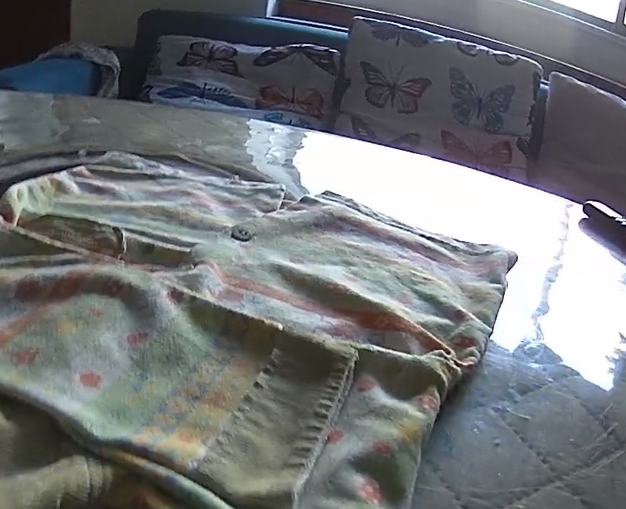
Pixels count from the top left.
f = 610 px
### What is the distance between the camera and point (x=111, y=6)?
2.11 m

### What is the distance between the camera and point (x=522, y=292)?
0.40 m

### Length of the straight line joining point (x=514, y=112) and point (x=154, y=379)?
1.76 m

